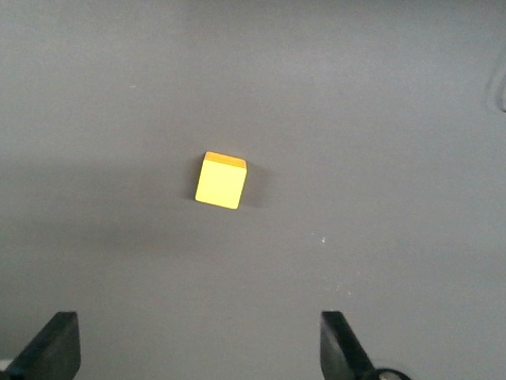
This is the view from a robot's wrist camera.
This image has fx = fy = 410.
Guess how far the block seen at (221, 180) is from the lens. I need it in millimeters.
Estimated at 470 millimeters.
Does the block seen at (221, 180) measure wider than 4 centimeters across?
Yep
